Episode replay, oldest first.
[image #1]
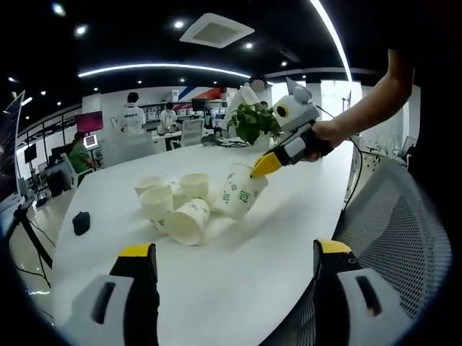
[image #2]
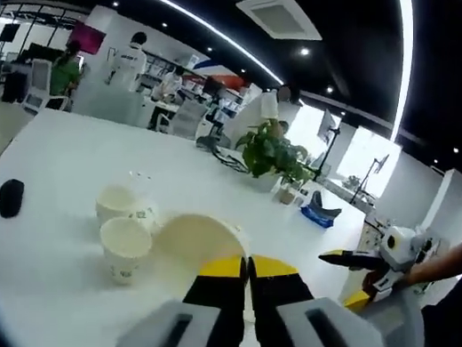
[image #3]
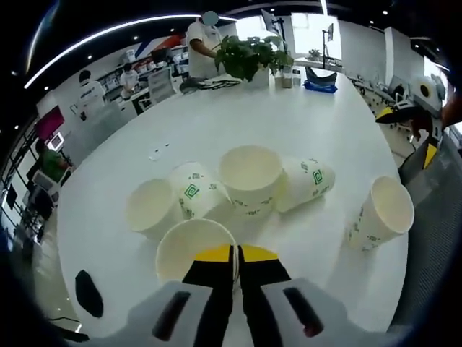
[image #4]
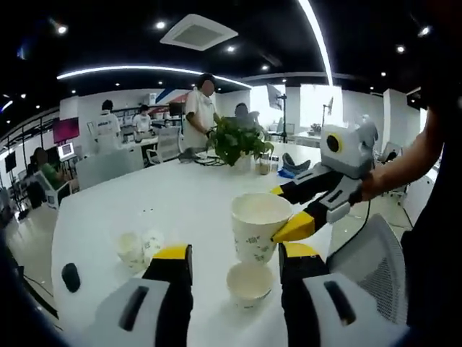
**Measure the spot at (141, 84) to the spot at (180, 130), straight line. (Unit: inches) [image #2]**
113.9 inches.

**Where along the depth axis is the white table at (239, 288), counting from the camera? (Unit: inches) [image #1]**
6.7 inches.

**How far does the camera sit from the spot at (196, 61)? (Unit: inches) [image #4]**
134.5 inches.

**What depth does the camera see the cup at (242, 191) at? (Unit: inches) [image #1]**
9.6 inches.

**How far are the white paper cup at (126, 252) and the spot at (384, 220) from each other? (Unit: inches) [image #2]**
215.7 inches.

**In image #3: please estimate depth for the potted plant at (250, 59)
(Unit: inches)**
20.9 inches.

